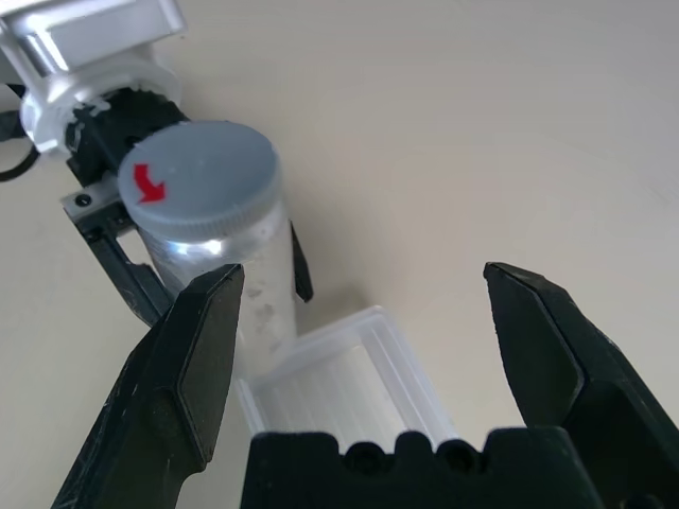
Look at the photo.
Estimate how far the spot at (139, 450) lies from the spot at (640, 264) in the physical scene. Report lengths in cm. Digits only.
40.9
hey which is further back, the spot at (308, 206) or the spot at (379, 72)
spot at (379, 72)
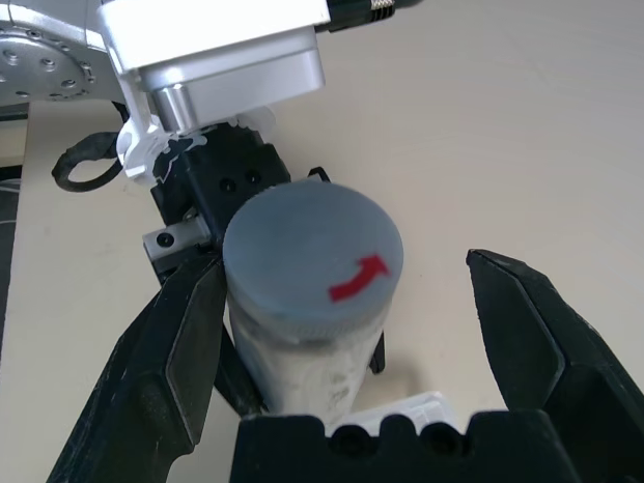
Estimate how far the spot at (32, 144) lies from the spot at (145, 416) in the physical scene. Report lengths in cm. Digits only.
37.5
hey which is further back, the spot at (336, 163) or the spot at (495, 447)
spot at (336, 163)
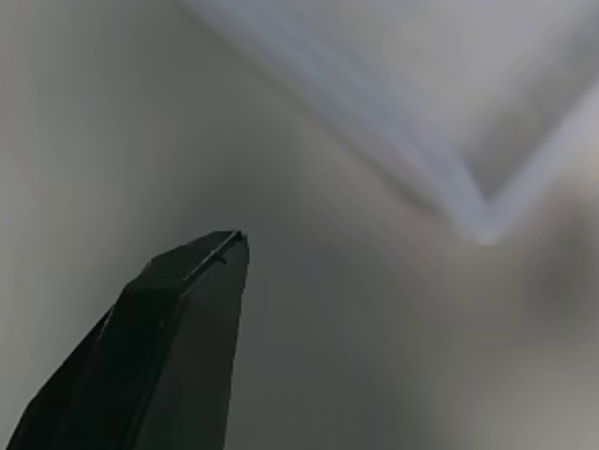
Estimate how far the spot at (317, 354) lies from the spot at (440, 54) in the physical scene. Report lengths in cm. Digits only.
7.0
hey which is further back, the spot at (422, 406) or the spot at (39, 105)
spot at (39, 105)
